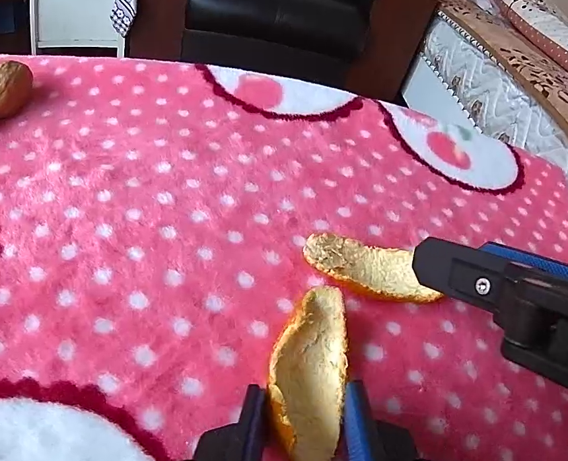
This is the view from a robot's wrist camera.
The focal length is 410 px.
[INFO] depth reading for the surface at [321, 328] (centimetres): 13.9
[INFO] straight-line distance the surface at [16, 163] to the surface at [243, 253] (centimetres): 12.8
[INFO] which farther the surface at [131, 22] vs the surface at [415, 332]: surface at [131, 22]
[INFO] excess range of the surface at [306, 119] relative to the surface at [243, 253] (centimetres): 7.9
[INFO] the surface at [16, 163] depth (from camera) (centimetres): 17.3
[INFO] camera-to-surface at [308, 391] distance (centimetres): 12.3
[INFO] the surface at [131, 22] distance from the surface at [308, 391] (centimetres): 127.6
